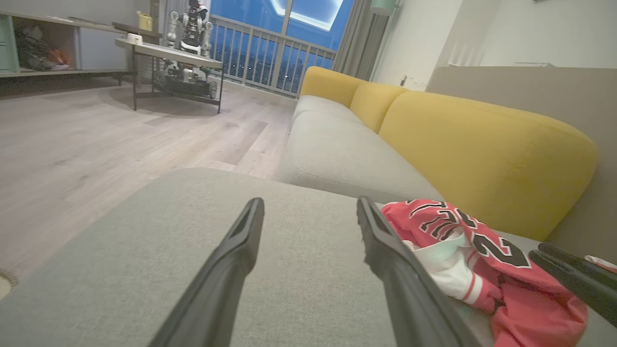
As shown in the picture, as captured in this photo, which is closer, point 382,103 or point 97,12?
point 382,103

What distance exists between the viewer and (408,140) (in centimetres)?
124.4

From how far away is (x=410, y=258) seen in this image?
0.072m

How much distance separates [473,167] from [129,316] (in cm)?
91.8

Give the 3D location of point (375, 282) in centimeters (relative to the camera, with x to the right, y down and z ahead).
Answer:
(8.4, 12.6, 29.9)

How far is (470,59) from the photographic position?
1.712 m

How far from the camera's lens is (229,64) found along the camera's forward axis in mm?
3704

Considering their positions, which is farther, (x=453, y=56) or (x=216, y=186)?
(x=453, y=56)

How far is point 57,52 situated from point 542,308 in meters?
2.831

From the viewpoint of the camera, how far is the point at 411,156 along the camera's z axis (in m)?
1.174

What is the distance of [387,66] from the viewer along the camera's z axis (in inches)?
111.85

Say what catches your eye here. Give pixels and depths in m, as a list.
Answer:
- garment (482,260): 0.309 m
- yellow backrest (482,145): 0.757 m

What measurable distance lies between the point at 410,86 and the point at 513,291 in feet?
7.117

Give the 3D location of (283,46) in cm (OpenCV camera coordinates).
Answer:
(-39.5, -212.5, 359.5)

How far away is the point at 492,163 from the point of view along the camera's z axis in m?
0.703

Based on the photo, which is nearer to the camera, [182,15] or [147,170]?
[147,170]

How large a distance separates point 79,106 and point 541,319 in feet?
7.729

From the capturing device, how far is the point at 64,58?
1710mm
